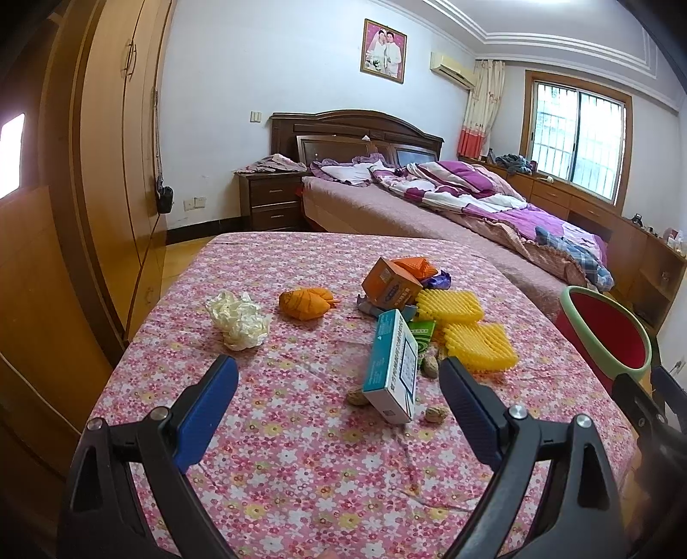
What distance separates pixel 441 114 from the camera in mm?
2620

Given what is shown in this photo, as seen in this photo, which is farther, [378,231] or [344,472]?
[378,231]

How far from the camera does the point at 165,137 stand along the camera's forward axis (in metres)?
1.394

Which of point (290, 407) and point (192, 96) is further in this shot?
point (192, 96)

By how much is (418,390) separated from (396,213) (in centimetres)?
108.5

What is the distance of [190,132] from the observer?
1491mm

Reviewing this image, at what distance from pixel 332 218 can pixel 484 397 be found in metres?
1.580

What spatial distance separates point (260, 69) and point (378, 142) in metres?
1.324

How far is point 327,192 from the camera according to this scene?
5.207 feet

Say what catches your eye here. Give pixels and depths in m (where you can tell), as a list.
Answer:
- wooden wardrobe (107, 150)
- orange box (390, 284): 0.283 m
- crumpled white wad (237, 319): 0.233 m
- pink floral cloth (301, 452): 0.160 m
- teal-and-white carton (392, 365): 0.182 m
- nightstand (271, 198): 1.775 m

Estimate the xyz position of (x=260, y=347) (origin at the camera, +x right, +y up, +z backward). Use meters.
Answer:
(-0.079, -0.063, -0.248)

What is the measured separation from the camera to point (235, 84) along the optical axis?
4.817 feet

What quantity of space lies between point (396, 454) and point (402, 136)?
2928mm

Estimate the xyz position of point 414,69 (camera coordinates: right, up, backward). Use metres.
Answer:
(0.827, 2.390, -2.122)

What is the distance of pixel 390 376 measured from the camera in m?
0.173

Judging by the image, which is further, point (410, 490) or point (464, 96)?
point (464, 96)

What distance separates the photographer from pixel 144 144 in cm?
89.5

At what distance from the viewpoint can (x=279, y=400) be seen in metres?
0.199
